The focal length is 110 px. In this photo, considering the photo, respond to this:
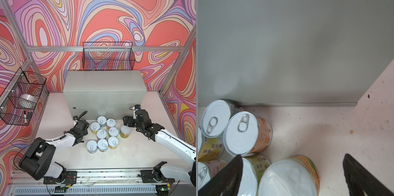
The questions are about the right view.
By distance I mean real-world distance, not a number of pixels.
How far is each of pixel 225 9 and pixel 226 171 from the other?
0.325 ft

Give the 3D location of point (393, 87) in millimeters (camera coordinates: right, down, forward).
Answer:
(190, -20, 225)

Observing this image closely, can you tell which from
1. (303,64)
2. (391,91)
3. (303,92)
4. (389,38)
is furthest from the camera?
(391,91)

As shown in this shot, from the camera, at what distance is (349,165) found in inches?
3.39

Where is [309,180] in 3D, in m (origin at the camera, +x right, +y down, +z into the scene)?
(0.016, 0.092, 0.133)

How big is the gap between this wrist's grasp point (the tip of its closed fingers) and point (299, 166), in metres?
0.057

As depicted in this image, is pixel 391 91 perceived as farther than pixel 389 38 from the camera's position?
Yes

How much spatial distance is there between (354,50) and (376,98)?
0.174 meters

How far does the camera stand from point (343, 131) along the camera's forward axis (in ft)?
0.718

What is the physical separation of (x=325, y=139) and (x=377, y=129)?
0.310ft

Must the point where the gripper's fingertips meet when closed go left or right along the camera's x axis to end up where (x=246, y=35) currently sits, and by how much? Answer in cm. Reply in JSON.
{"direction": "left", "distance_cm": 3.4}

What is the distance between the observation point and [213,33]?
83 millimetres

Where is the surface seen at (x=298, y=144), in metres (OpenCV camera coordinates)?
(0.005, 0.091, 0.229)

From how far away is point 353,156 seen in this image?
20.3cm

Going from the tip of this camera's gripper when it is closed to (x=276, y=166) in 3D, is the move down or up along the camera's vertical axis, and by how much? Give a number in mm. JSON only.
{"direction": "down", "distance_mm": 35}

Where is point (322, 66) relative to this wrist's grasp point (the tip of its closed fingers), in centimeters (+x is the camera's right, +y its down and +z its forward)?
(3.3, -8.1, 2.3)

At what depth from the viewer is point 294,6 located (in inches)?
2.56

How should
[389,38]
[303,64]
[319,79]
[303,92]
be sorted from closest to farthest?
1. [389,38]
2. [303,64]
3. [319,79]
4. [303,92]

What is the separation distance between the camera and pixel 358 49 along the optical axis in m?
0.093

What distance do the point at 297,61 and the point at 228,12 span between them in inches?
2.55

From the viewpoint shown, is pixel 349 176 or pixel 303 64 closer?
pixel 349 176

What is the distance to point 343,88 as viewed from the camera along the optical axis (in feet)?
0.533

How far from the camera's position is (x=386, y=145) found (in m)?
0.198

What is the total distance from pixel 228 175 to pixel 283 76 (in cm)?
10.6

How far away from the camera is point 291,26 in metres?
0.076

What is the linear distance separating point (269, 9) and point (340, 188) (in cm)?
24.9

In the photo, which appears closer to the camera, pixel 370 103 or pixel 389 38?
pixel 389 38
